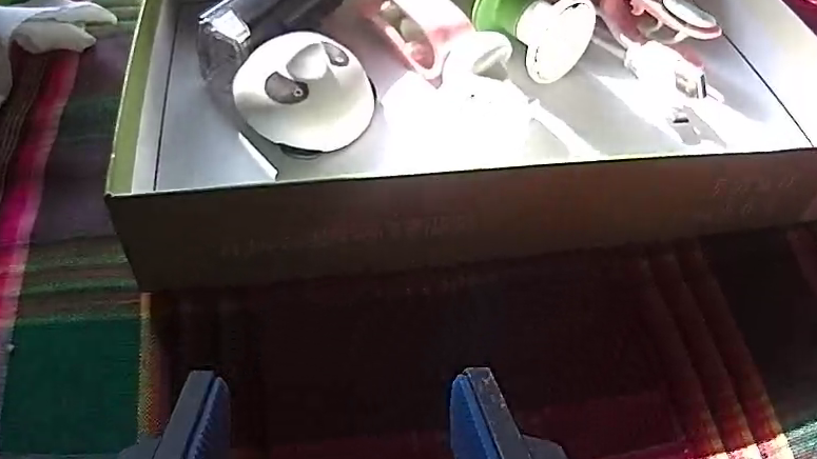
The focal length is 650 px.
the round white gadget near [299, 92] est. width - 0.041 m.
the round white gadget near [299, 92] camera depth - 0.184 m.
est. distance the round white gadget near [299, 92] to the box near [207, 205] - 0.060 m.
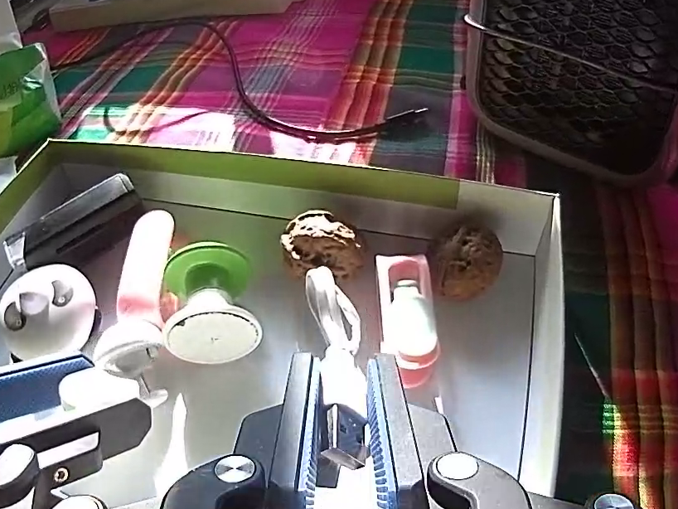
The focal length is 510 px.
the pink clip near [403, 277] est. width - 0.017 m.
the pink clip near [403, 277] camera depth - 0.176 m.
